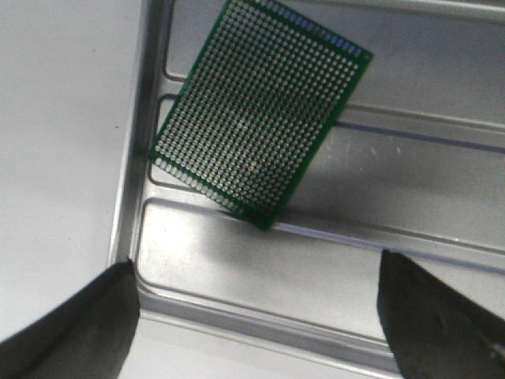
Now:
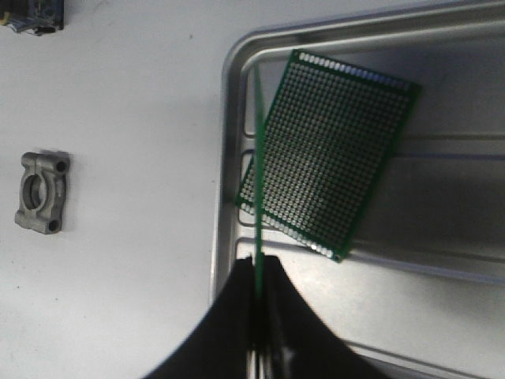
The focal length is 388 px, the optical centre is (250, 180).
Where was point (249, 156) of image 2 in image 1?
[170, 102]
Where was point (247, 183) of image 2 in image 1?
[165, 135]
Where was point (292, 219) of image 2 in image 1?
[218, 182]
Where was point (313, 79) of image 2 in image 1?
[258, 23]
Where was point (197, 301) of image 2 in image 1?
[85, 270]
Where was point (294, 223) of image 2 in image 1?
[220, 186]
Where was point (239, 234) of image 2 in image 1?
[149, 194]
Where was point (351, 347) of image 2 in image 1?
[266, 315]
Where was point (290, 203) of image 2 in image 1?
[218, 163]
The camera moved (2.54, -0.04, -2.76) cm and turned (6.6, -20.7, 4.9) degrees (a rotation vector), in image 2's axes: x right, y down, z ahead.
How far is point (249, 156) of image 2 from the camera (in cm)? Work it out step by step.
Same point in image 1: (170, 102)
Lens distortion: small
Corrected for the turn = (170, 102) rotated by (-6.6, 20.7, -4.9) degrees = (308, 150)
Shift in x = 308 - 249 = 59 px
Pixels from centre = 308 - 250 = 58 px
Depth = (focal length * move right - pixels from centre * move ahead) / shift = (388 * 2.54 - 58 * (-2.76)) / 59 = (985.52 - (-160.08)) / 59 = 1145.6 / 59 = 19.4 cm
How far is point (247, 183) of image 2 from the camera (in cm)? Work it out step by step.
Same point in image 1: (165, 135)
Lens distortion: small
Corrected for the turn = (165, 135) rotated by (-6.6, 20.7, -4.9) degrees = (305, 182)
Shift in x = 305 - 247 = 58 px
Pixels from centre = 305 - 250 = 55 px
Depth = (focal length * move right - pixels from centre * move ahead) / shift = (388 * 2.54 - 55 * (-2.76)) / 58 = (985.52 - (-151.8)) / 58 = 1137.32 / 58 = 19.6 cm
